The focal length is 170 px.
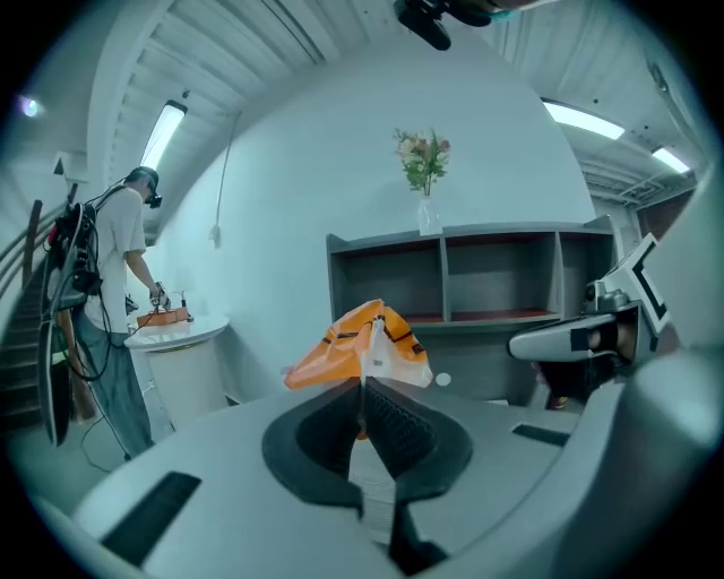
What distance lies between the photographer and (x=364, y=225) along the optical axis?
0.587 m

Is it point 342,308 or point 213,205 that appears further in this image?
point 213,205

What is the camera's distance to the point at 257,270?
80.3 cm

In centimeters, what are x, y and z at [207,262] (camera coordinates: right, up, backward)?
(-117.5, 20.9, -102.3)

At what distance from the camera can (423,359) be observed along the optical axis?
0.476ft

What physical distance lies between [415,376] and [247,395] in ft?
4.334

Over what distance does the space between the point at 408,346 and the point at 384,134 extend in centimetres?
78.4

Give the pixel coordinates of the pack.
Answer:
[360, 343]

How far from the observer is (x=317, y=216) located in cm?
65.7

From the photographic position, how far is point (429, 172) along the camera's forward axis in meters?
0.394

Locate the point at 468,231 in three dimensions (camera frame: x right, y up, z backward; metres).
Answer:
(0.255, 0.143, -0.361)

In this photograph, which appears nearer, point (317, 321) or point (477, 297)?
point (477, 297)

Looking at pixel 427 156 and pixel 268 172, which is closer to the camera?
pixel 427 156

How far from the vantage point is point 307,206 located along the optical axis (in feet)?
2.215

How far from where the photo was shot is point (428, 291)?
1.686 feet

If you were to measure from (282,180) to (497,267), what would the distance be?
99.4 cm

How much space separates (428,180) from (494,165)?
0.932 ft

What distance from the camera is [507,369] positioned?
440 mm
